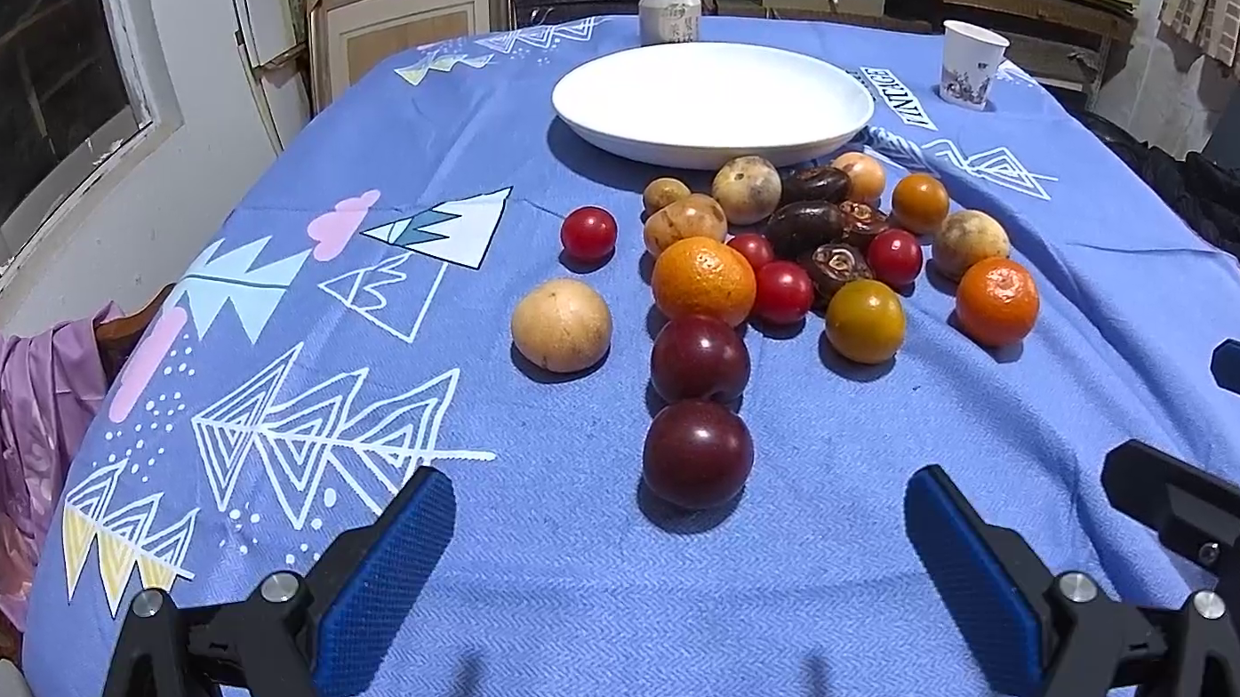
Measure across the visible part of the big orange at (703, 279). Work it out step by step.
Actual size ≈ 4.6 cm
Endpoints: (652, 273), (755, 285)
Size in pixels = √((755 - 652)² + (285 - 273)²) = 104 px
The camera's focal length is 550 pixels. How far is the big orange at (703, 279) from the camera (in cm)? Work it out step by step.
Depth = focal length × actual size / size in pixels = 550 × 4.6 / 104 = 24.3 cm
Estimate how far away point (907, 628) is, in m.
0.154
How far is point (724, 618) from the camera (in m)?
0.164
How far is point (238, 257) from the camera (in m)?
0.308
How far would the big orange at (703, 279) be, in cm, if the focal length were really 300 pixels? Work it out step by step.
Depth = focal length × actual size / size in pixels = 300 × 4.6 / 104 = 13.3 cm
